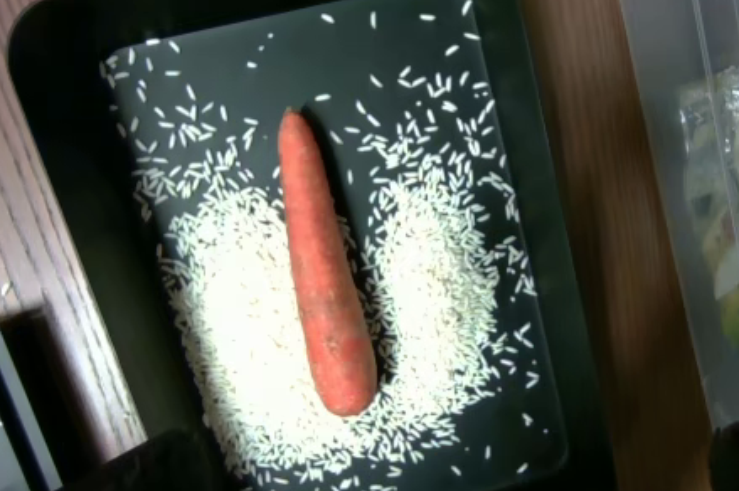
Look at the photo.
The camera is separated from the black tray @ column 98, row 19 by 21.2 cm.
A grasp on the carrot requires a jaw opening of about 2.4 cm.
The longest visible dimension of the carrot is 13.7 cm.
A straight line from the carrot @ column 329, row 305 to the black tray @ column 98, row 19 would be 14.5 cm long.
From the lens, the carrot is about 23.9 cm away.
